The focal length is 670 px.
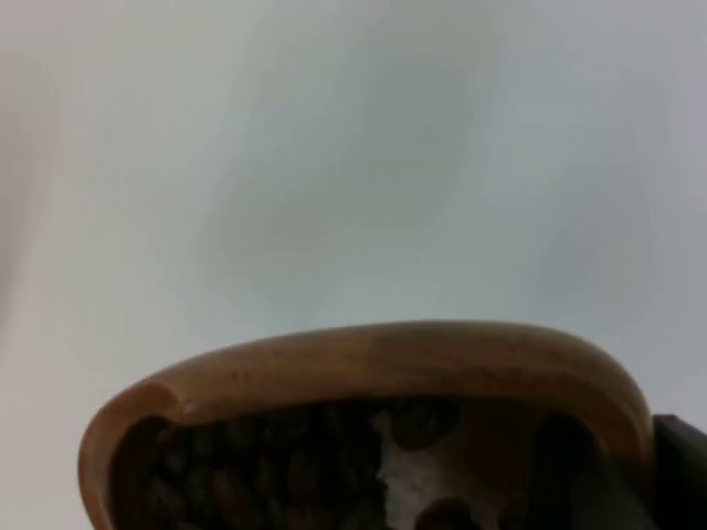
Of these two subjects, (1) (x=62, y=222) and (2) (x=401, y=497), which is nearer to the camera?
(2) (x=401, y=497)

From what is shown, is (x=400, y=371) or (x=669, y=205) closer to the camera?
(x=400, y=371)

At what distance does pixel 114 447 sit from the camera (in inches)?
4.50

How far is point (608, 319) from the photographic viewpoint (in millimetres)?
293

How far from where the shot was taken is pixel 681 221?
11.54 inches

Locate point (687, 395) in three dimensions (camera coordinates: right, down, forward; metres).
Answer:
(0.144, 0.048, 0.293)

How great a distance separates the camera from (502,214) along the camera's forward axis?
0.293 metres

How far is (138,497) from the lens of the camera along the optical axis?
0.121 m

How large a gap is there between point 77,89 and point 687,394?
0.963ft

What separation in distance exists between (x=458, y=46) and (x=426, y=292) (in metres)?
0.107

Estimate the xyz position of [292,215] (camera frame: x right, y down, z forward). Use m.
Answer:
(-0.026, -0.030, 0.293)

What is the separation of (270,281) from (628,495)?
0.712 feet

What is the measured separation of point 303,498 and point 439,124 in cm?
20.6

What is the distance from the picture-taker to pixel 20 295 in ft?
0.960

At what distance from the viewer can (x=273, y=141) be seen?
29.2 cm

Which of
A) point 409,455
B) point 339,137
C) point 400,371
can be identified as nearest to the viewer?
point 400,371

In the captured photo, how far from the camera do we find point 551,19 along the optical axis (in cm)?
29.3

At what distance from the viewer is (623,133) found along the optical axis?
0.293 meters

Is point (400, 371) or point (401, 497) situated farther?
point (401, 497)

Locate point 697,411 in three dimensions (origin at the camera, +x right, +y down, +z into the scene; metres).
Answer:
(0.149, 0.055, 0.293)

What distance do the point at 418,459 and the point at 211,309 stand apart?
0.609 feet

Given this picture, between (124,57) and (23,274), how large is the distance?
103 millimetres

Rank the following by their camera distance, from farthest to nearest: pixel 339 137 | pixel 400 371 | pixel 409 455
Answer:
pixel 339 137 > pixel 409 455 > pixel 400 371
